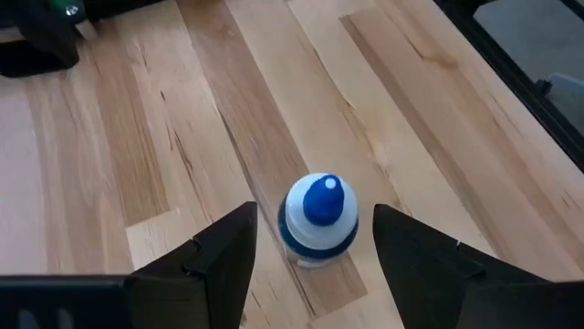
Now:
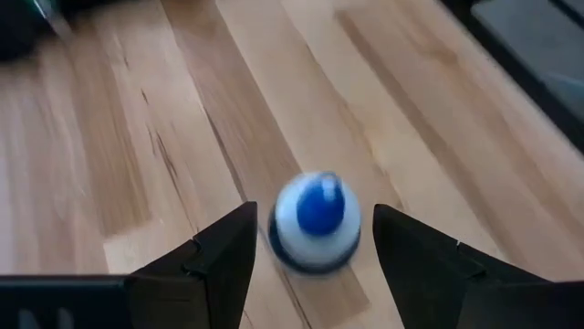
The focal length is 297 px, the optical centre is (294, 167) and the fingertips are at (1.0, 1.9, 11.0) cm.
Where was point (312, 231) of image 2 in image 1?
[315, 224]
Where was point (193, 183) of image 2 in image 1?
[208, 177]
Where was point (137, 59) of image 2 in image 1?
[155, 61]
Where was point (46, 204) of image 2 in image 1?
[75, 191]
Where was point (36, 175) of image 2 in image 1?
[65, 165]
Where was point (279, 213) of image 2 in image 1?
[288, 206]
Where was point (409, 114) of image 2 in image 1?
[409, 117]
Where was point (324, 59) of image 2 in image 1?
[330, 64]
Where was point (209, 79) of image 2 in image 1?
[222, 81]
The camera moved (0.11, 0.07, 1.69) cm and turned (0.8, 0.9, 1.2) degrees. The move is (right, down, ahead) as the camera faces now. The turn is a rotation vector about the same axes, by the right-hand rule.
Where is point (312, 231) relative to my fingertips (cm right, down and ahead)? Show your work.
In image 1: (315, 224)
Lens distortion: small
With the camera's turn undone = (315, 224) rotated by (-0.8, -0.9, -1.2) degrees = (312, 228)
Disparity in y = 228 - 231 = -3 px, too small to triangulate
Depth by eye ≈ 8.4 cm
Right of the camera = (x - centre x) · depth / focal length = (312 - 294) · 8.4 / 297 = 0.5 cm
Down from the camera = (y - centre y) · depth / focal length = (231 - 167) · 8.4 / 297 = 1.8 cm
Offset = (right, down, depth) - fingertips = (0.5, 1.8, 8.4) - (1.0, 1.9, 11.0) = (-0.5, -0.1, -2.6) cm
Between the fingers? yes
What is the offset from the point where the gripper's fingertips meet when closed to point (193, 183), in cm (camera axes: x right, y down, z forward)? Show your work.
In image 1: (208, 177)
Lens distortion: small
With the camera's turn undone = (208, 177) rotated by (-0.8, -0.9, -1.2) degrees = (203, 183)
Disparity in x = 203 - 193 = 10 px
Pixels from centre = 203 - 294 = -91 px
Depth = (focal length · move right - pixels from centre · move ahead) / disparity = (297 · 0.11 - (-91) · 1.69) / 10 = (32.67 - (-153.79)) / 10 = 186.46 / 10 = 18.6 cm
Right of the camera = (x - centre x) · depth / focal length = (193 - 294) · 18.6 / 297 = -6.3 cm
Down from the camera = (y - centre y) · depth / focal length = (183 - 167) · 18.6 / 297 = 1.0 cm
Offset = (right, down, depth) - fingertips = (-6.3, 1.0, 18.6) - (1.0, 1.9, 11.0) = (-7.3, -0.9, 7.6) cm
Between the fingers? no
